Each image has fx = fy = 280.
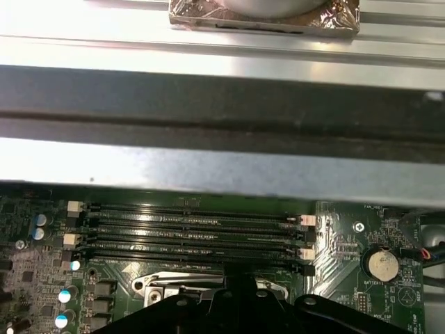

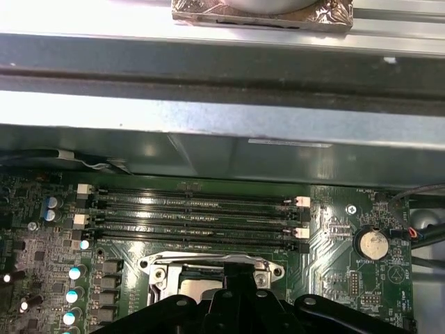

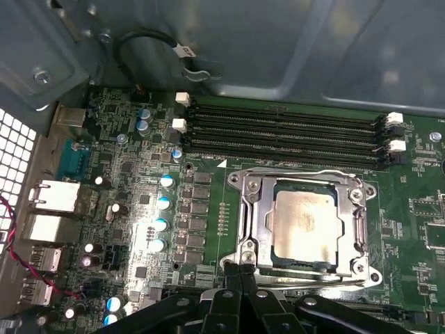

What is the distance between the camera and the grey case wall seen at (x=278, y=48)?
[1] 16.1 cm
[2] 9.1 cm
1
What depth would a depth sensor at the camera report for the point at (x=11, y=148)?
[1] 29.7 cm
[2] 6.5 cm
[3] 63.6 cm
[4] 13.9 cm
4
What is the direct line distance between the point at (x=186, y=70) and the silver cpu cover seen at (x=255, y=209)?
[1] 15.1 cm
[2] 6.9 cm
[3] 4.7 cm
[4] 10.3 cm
4
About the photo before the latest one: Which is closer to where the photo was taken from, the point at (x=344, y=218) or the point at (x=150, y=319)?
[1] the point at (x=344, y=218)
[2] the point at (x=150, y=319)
2
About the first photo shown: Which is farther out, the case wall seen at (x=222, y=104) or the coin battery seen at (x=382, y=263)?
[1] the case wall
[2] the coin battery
2
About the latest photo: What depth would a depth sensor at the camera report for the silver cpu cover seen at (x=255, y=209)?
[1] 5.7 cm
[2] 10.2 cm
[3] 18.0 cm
3
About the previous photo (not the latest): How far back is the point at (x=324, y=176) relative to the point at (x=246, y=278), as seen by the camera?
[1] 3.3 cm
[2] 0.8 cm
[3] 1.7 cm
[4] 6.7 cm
1
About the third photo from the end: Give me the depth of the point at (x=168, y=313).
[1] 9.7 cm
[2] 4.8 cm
1
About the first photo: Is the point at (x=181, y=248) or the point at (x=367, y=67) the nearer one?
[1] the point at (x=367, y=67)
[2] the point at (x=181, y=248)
2
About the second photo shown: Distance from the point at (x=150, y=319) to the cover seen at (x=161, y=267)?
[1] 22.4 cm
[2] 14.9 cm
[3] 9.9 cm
3
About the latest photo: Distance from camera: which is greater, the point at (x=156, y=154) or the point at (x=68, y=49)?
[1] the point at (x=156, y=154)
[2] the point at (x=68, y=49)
1
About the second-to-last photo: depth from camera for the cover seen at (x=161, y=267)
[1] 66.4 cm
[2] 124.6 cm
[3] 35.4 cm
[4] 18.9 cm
4
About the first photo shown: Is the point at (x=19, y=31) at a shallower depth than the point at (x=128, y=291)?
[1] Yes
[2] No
2
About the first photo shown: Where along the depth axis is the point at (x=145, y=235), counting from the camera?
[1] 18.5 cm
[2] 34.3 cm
1
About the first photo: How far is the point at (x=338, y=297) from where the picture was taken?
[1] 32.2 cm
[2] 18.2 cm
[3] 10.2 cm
2
